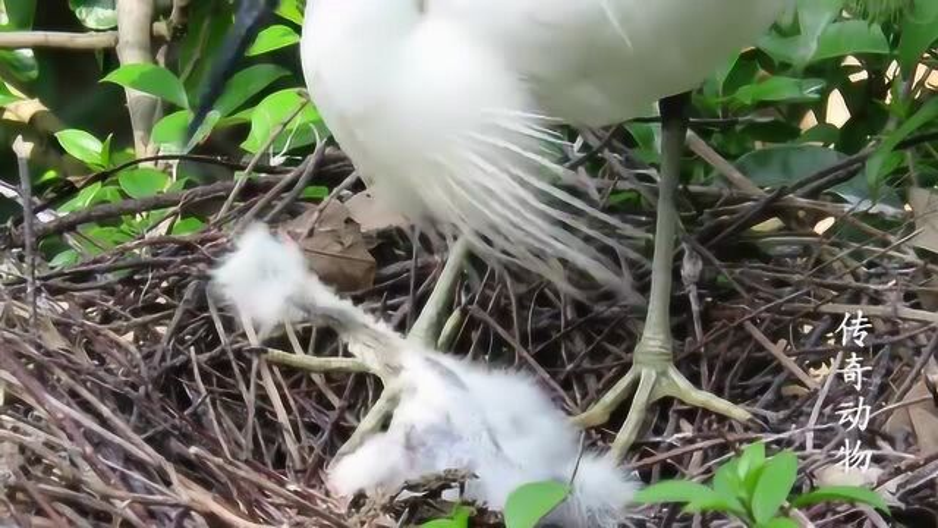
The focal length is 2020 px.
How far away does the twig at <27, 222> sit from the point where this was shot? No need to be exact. approx. 780 mm
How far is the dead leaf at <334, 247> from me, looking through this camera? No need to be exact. approx. 851 mm
